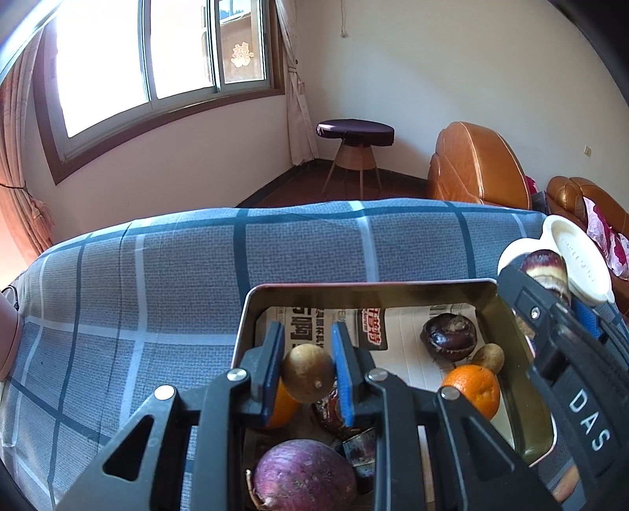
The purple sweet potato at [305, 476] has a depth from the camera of 3 inches.
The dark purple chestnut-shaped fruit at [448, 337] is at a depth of 6 inches.
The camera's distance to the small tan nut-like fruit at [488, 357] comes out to 5 inches.
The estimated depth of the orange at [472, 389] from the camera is 4 inches.
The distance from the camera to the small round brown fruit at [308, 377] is 4 inches.
